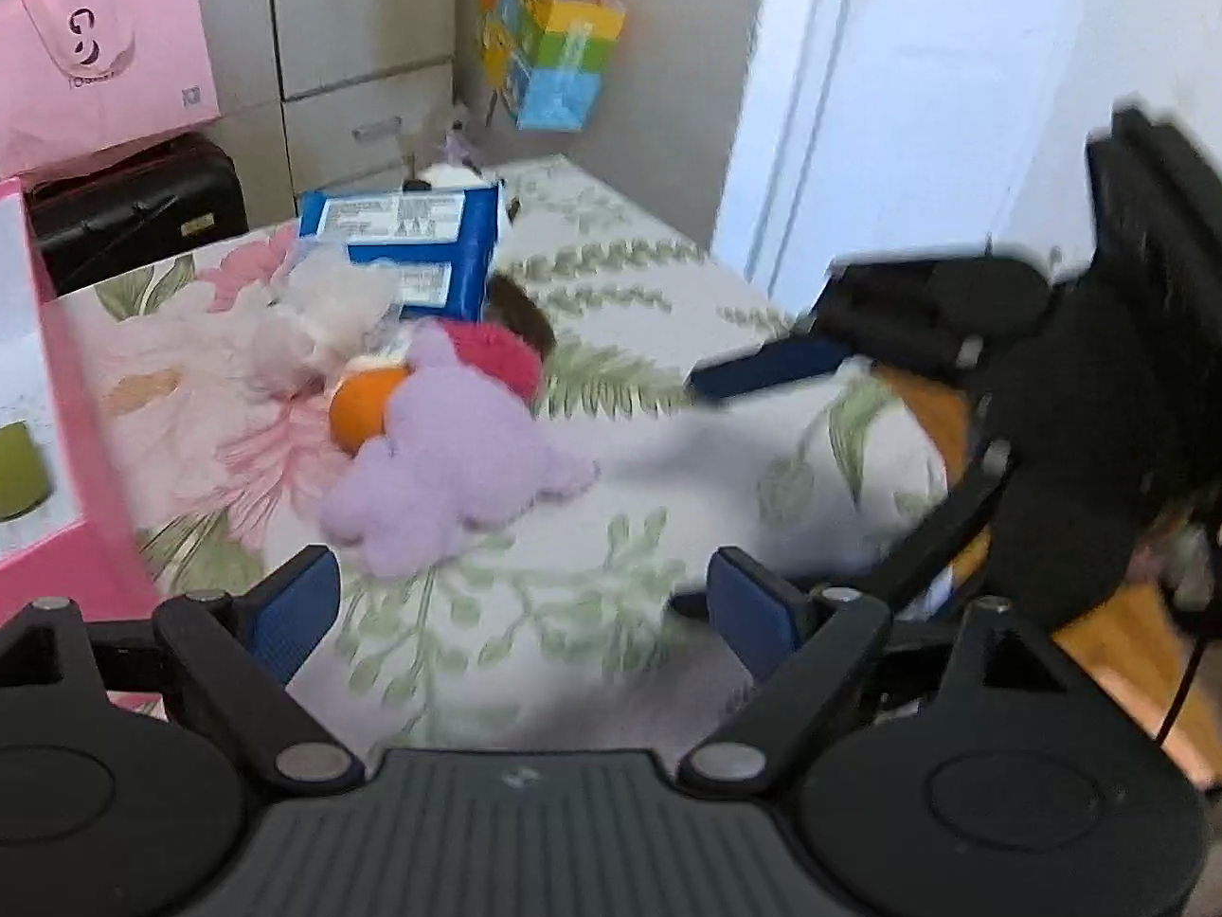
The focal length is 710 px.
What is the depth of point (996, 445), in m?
0.157
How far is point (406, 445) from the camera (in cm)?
29.3
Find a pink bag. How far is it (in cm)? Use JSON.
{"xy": [94, 66], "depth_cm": 71.6}
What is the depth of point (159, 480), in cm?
31.5
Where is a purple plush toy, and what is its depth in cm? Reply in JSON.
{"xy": [462, 455], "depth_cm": 29.6}
